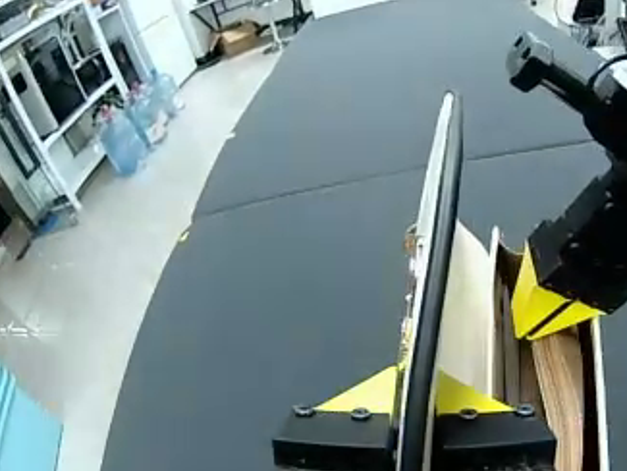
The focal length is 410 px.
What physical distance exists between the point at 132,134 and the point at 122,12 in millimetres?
1834

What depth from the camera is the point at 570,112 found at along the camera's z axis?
46.5cm

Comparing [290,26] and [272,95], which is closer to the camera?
[272,95]

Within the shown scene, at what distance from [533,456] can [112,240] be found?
2702 millimetres

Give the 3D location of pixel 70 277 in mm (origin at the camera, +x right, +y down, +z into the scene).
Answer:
(-1613, 266, 2319)

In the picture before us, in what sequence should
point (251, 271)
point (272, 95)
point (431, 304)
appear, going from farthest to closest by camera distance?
1. point (272, 95)
2. point (251, 271)
3. point (431, 304)

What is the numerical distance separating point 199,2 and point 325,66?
16.663 feet

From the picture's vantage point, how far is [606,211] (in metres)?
0.111

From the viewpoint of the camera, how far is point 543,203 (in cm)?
37.1

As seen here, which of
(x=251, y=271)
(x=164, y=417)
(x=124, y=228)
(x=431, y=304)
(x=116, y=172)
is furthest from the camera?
(x=116, y=172)

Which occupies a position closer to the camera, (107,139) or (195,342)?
(195,342)

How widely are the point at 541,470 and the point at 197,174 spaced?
2701 millimetres

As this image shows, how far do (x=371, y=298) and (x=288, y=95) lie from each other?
1.877 ft

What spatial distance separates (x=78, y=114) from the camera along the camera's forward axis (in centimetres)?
307.6

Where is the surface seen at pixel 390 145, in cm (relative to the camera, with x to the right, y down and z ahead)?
(10.3, -12.3, 54.1)

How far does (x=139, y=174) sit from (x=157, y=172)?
0.243 metres

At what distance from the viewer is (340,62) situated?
86.9 centimetres

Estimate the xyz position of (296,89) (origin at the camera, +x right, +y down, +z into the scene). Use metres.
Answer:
(-0.046, -0.301, 0.820)

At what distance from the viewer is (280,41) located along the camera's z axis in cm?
471.1

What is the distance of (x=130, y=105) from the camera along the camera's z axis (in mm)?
3114

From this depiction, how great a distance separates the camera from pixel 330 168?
0.549 meters

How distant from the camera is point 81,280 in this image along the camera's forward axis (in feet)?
7.285

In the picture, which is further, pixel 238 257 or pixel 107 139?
pixel 107 139
